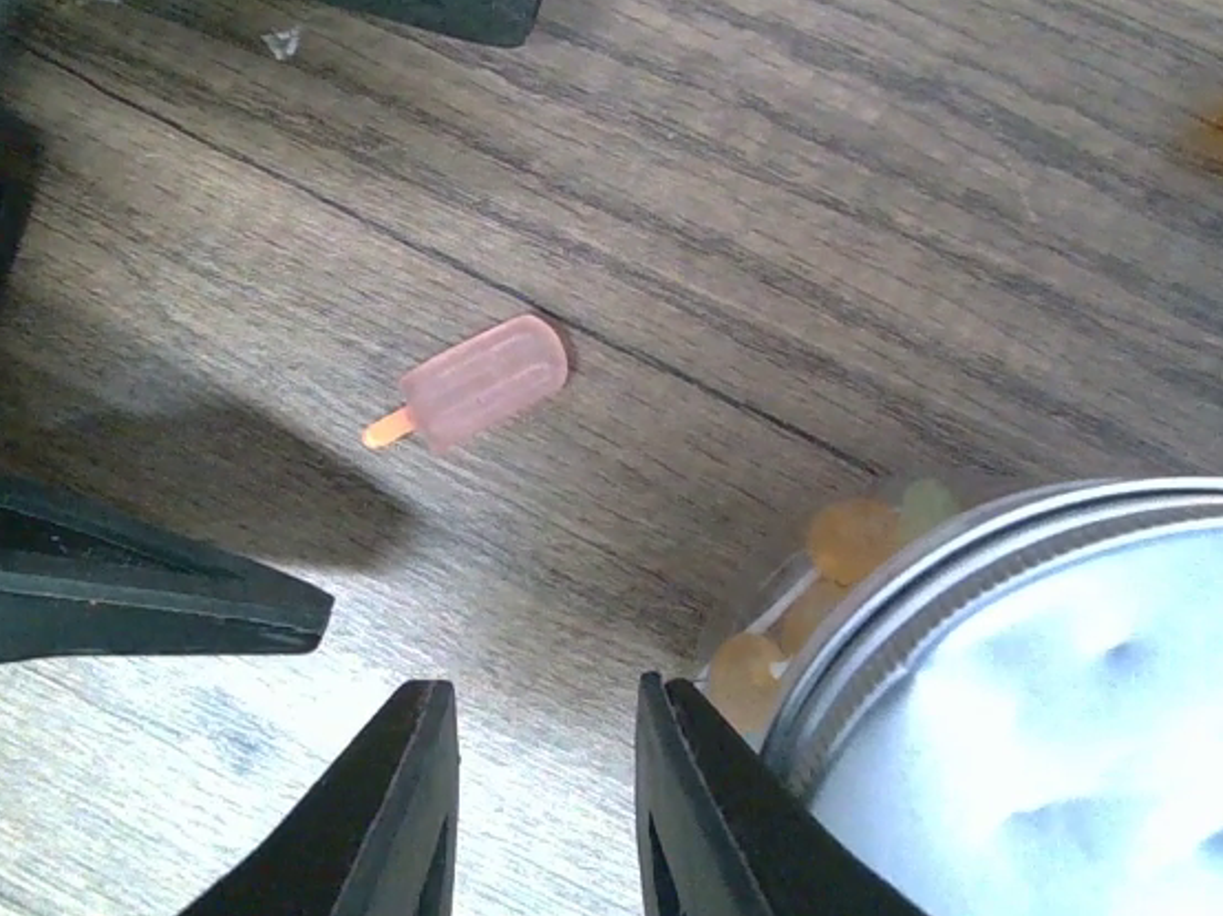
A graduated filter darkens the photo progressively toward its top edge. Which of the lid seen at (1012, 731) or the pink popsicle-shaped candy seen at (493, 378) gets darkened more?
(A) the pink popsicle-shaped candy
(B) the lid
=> (A) the pink popsicle-shaped candy
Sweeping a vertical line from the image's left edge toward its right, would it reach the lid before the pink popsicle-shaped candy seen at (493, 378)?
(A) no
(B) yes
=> (A) no
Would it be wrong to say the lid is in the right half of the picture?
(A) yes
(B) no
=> (B) no
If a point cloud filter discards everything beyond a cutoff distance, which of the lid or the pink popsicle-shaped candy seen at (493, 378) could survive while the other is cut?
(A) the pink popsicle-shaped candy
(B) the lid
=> (B) the lid
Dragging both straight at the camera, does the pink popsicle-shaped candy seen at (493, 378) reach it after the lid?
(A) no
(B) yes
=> (B) yes
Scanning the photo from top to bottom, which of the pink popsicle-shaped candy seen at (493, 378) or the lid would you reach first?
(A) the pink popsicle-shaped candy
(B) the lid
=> (A) the pink popsicle-shaped candy
